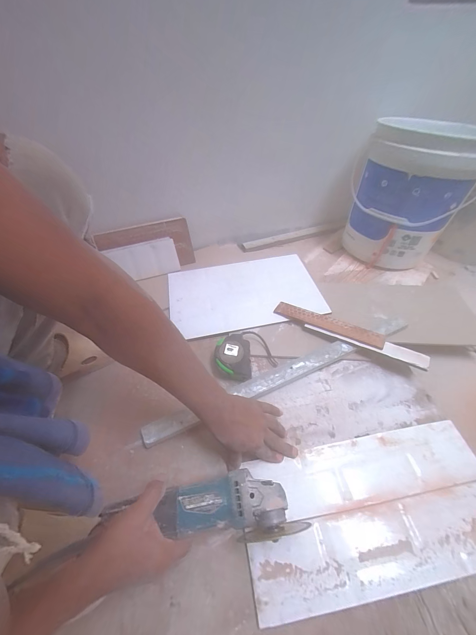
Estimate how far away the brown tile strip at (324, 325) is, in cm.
58.6
